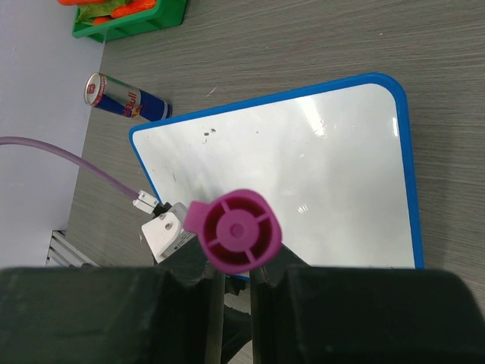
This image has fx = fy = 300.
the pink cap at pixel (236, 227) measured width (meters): 0.018
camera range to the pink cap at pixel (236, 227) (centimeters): 6.9
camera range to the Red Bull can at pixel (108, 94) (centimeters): 44.1
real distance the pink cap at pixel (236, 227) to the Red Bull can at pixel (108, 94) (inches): 17.6
